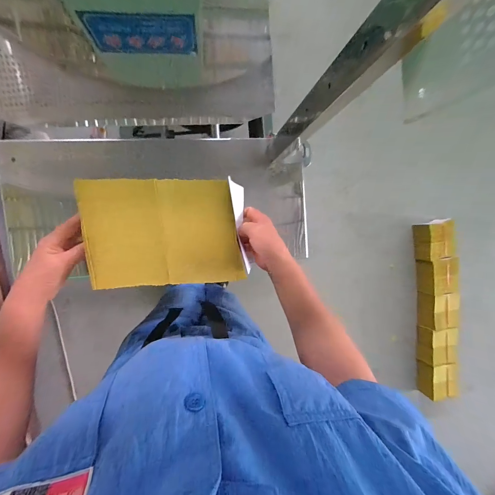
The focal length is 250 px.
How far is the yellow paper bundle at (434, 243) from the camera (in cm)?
141.0
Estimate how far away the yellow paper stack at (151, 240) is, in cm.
39.3
